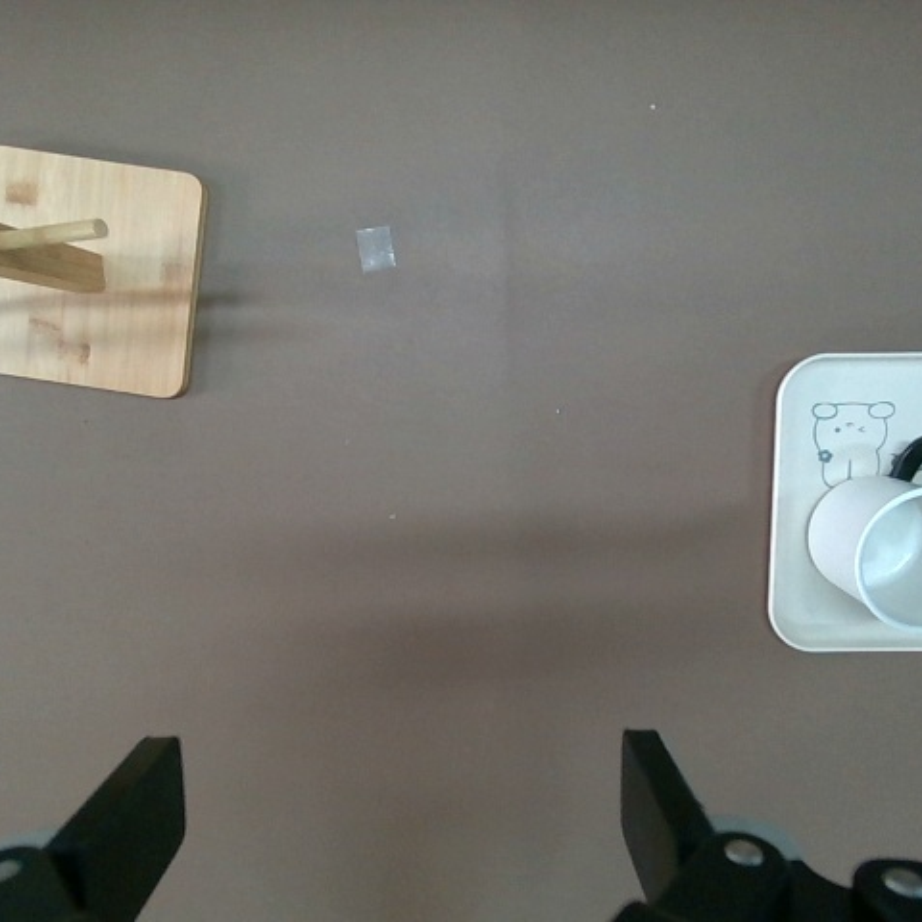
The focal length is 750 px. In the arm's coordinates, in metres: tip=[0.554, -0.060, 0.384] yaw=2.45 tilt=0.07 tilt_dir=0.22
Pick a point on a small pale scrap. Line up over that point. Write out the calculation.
Small pale scrap: pixel (377, 254)
Going straight down, the gripper lands at: (462, 478)
Error right in the image: about -0.058 m
Error up in the image: about 0.162 m
Image right, in the arm's axes = (cos(yaw), sin(yaw)) = (cos(2.45), sin(2.45)) = (-0.770, 0.638)
Image up, in the arm's axes = (-sin(yaw), cos(yaw)) = (-0.638, -0.770)
Move = error right * image right + error up * image up = -0.058 * (-0.770, 0.638) + 0.162 * (-0.638, -0.770) = (-0.059, -0.162) m
Goal = tip + move = (0.554, -0.060) + (-0.059, -0.162) = (0.495, -0.222) m
Length of the move = sqrt((-0.059)^2 + (-0.162)^2) = 0.172 m
Already lined up (within 0.02 m)? 0.172 >= 0.02, so no
